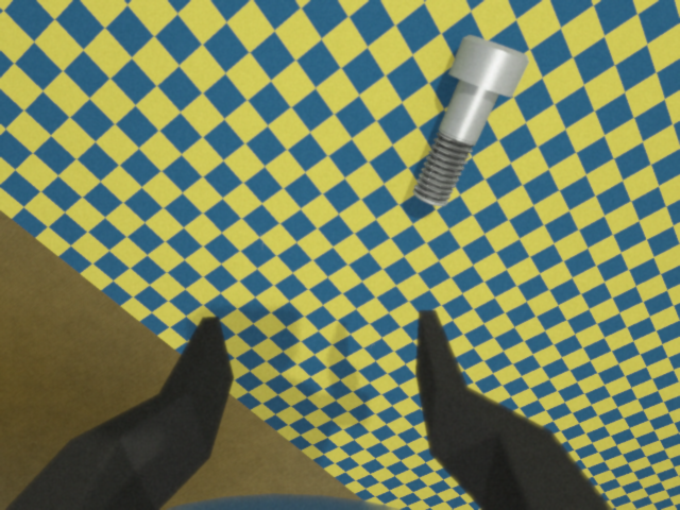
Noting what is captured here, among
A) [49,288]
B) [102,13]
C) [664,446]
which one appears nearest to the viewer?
[102,13]

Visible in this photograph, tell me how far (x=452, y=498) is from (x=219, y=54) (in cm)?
32.6

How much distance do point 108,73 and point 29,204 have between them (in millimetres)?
74

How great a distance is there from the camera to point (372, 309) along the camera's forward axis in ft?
0.74

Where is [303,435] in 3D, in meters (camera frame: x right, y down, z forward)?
(-0.024, 0.117, 0.277)

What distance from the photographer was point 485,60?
0.14 m

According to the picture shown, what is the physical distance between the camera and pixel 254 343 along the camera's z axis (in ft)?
0.78

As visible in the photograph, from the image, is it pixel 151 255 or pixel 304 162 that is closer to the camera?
pixel 304 162

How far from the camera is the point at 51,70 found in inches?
6.50

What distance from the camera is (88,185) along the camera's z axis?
0.19 metres

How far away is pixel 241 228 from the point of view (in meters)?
0.20

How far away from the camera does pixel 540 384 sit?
257 millimetres

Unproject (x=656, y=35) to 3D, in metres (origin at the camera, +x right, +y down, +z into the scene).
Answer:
(0.120, -0.083, 0.163)

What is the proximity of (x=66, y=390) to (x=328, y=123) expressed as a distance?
1.39m

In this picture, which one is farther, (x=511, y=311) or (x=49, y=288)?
(x=49, y=288)

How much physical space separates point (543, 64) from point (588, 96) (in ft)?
0.08

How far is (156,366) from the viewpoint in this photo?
1.20m

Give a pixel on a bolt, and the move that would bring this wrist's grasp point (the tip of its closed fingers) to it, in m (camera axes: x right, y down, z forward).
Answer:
[468,112], offset (0.052, -0.076, 0.046)
